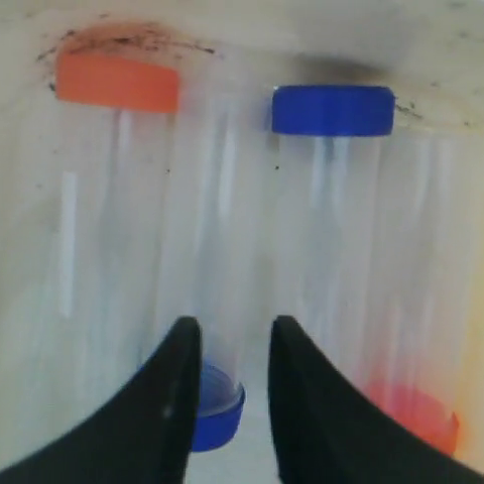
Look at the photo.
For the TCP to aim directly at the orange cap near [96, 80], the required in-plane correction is 4 cm left and 6 cm up.
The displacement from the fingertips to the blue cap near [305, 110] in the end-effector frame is 2 cm right, 5 cm up and 4 cm forward.
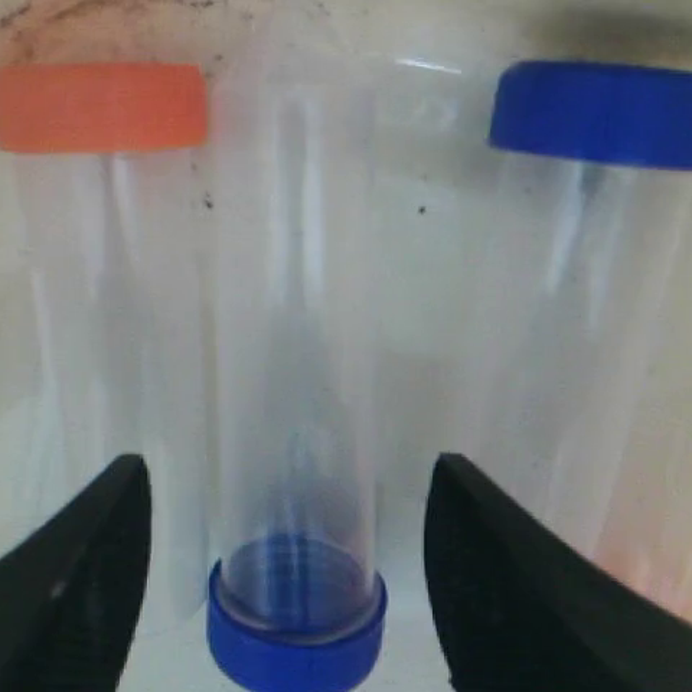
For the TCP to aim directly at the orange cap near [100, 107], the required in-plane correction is 3 cm left and 6 cm up.
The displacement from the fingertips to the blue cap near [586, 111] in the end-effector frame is 4 cm right, 6 cm up and 0 cm forward.
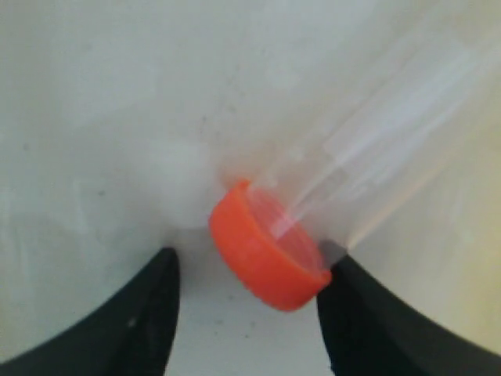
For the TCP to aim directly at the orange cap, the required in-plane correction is 0 cm right and 2 cm up.
